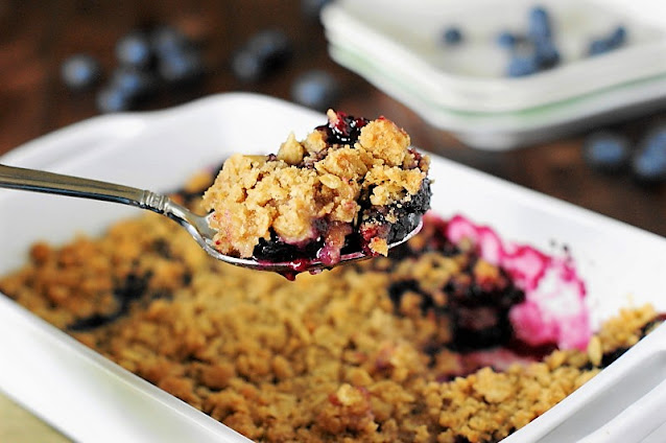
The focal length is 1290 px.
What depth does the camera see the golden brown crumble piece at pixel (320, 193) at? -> From the viewpoint of this photo, the golden brown crumble piece at pixel (320, 193) is 30.5 centimetres away.
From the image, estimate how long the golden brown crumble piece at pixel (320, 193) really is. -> The object referred to as the golden brown crumble piece at pixel (320, 193) is roughly 5.3 centimetres long.
